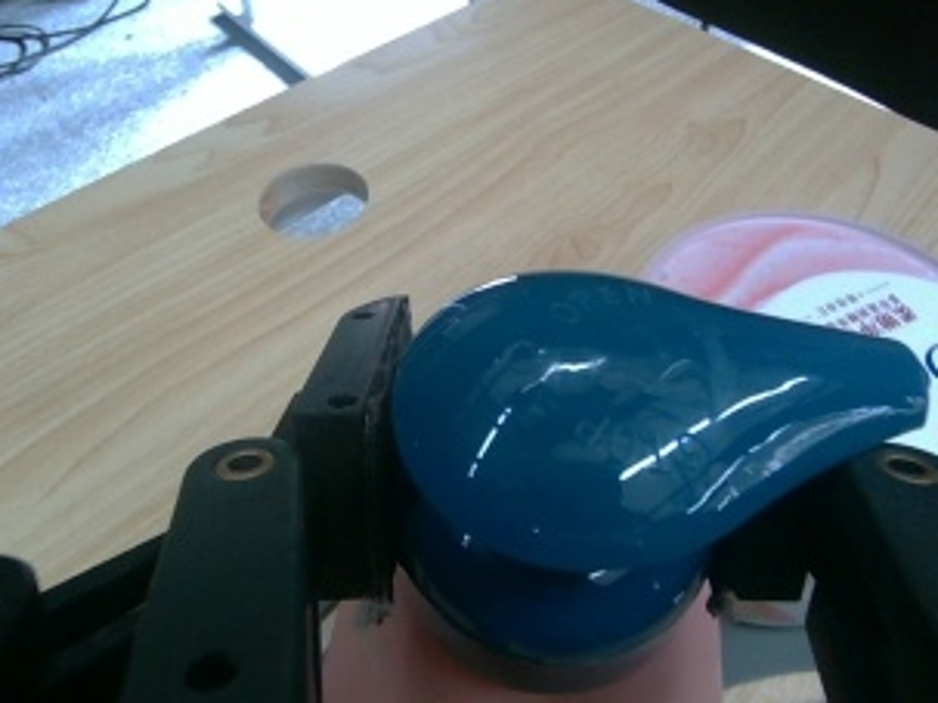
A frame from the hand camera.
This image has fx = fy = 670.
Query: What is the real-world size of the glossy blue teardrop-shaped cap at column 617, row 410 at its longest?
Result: Roughly 4.5 cm.
